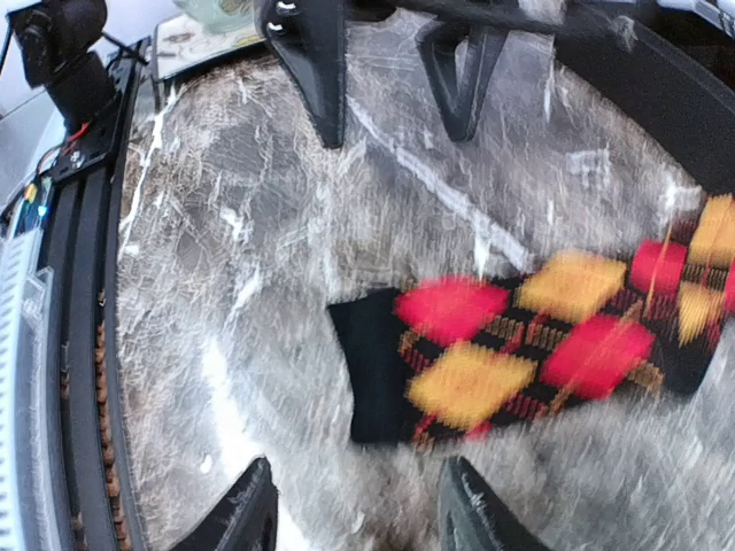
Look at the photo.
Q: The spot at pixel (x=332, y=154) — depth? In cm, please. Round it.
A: 25 cm.
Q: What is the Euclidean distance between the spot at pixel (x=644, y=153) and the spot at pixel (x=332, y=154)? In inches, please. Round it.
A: 9 in.
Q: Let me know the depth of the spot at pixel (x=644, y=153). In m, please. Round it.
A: 0.23 m.
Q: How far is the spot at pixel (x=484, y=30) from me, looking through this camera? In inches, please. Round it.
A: 6 in.
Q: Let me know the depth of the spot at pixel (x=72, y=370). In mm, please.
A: 182 mm.
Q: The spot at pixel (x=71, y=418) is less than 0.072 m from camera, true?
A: Nope.
